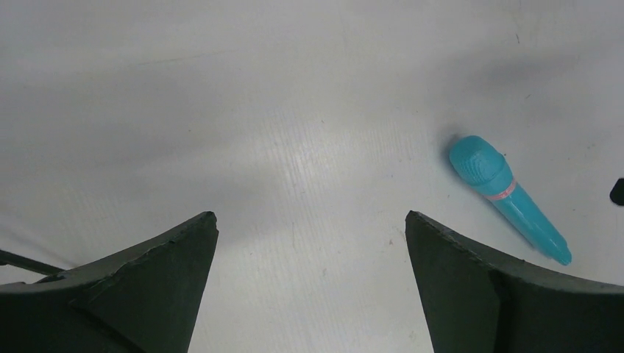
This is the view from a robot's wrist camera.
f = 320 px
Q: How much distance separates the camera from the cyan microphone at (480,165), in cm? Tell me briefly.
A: Approximately 31.0 cm.
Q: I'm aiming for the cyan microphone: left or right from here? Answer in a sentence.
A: It's right for the cyan microphone.
